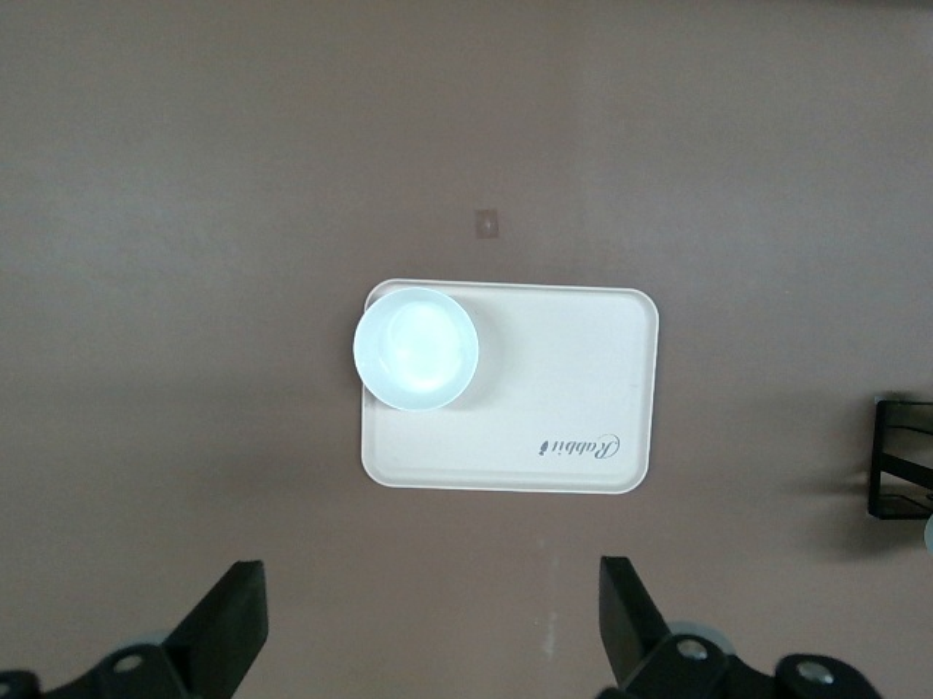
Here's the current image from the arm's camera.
### Would a ruler show the wider white cup at x=416, y=342 as wider than 5 cm?
A. No
B. Yes
B. Yes

